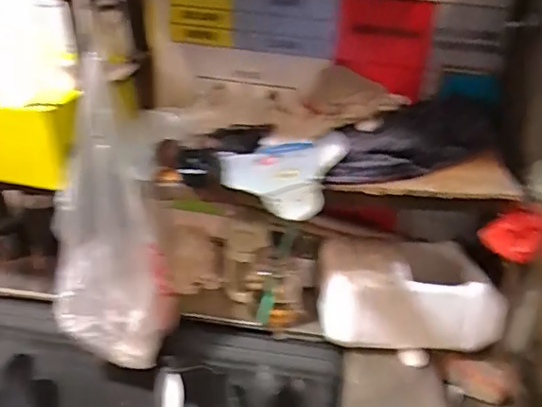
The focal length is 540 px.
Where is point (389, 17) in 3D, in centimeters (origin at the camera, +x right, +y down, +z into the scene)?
(19.3, -30.4, 89.0)

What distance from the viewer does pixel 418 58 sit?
2.954 feet

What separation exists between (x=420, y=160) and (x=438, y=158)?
33 mm

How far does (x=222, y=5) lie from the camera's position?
0.905 metres

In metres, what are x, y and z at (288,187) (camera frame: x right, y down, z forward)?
(0.022, -0.020, 0.696)

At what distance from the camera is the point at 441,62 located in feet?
2.932

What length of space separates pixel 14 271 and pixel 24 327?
0.193 meters

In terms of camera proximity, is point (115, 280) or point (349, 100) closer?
point (115, 280)

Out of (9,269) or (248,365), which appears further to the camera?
(9,269)

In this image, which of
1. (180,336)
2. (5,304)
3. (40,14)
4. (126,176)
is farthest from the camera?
(5,304)

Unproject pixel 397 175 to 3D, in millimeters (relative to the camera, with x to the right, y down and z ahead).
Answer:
(171, -38, 734)

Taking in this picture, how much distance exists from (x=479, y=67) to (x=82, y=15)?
0.623 metres

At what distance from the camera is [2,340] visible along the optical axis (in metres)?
0.918

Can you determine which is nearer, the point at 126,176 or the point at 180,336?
the point at 126,176

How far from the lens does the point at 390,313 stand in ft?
2.657

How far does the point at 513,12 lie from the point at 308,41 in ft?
1.070

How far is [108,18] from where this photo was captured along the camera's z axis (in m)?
0.830

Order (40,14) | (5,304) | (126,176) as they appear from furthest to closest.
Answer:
(5,304), (126,176), (40,14)

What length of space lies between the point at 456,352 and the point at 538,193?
30.5 centimetres

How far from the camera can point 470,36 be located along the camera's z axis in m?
0.864

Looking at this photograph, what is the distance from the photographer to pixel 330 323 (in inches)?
32.21

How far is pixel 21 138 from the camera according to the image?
77.0 cm

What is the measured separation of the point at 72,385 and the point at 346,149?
53.5 cm
